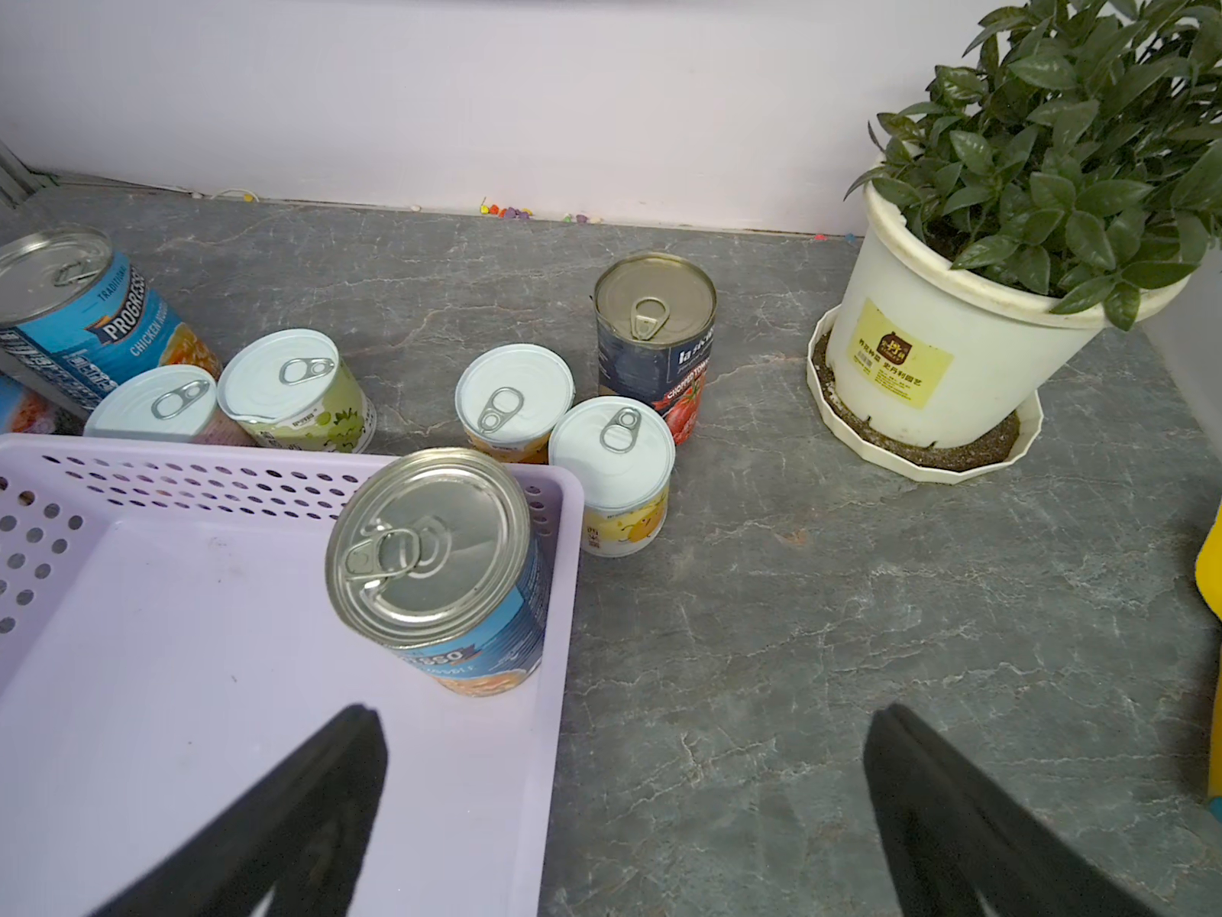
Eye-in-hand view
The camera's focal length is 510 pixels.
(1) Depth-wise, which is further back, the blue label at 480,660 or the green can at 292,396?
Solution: green can
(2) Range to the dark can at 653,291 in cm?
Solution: 31.2
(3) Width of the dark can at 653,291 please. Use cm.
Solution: 6.7
